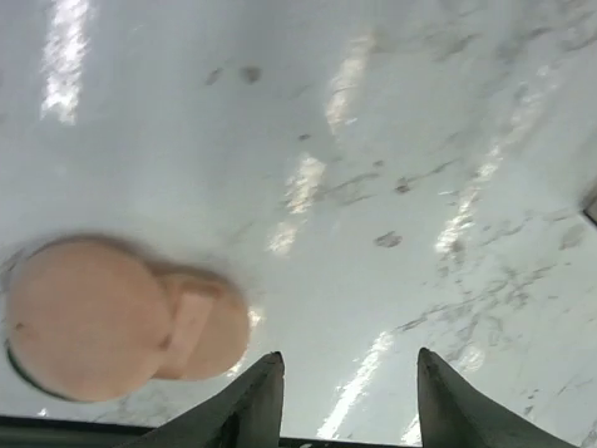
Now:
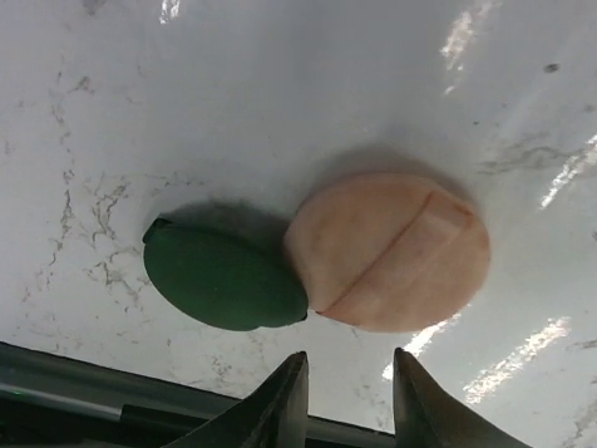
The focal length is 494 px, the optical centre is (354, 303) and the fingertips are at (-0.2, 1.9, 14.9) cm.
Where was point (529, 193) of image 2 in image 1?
[317, 223]
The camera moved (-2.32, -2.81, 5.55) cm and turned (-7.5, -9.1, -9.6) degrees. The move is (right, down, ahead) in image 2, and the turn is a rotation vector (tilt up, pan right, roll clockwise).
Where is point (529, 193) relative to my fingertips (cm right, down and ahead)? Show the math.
Match in image 1: (317, 223)
Lens distortion: small
Without the rotation = (317, 223) rotated by (7.5, 9.1, 9.6) degrees = (415, 156)
Parallax in x = 415 − 529 = -114 px
Pixels from centre = 415 − 354 = 61 px
Depth = (focal length × move right − pixels from centre × move ahead) / parallax = (494 × (-2.32) − 61 × 5.55) / (-114) = (-1146.08 − 338.55) / (-114) = -1484.63 / (-114) = 13.0 cm
Right of the camera = (x − centre x) × depth / focal length = (529 − 354) × 13.0 / 494 = 4.6 cm
Down from the camera = (y − centre y) × depth / focal length = (193 − 303) × 13.0 / 494 = -2.9 cm
Offset = (right, down, depth) − fingertips = (4.6, -2.9, 13.0) − (-0.2, 1.9, 14.9) = (4.8, -4.8, -1.9) cm
If I closed now, would that point be between the fingertips? no
